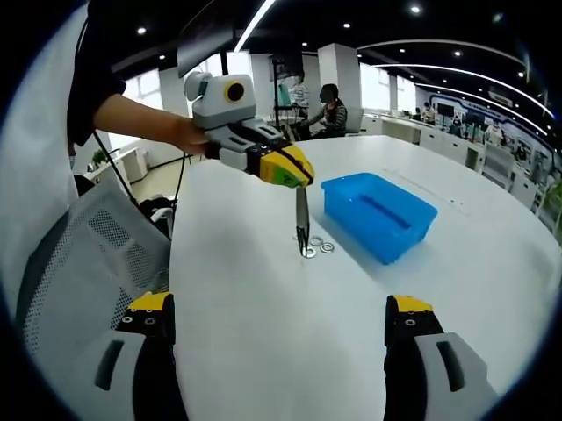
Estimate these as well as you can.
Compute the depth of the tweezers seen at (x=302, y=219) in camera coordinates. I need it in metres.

0.194

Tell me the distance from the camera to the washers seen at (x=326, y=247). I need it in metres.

0.246

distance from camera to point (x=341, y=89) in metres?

3.339

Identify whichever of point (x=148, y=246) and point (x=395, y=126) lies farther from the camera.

point (x=395, y=126)

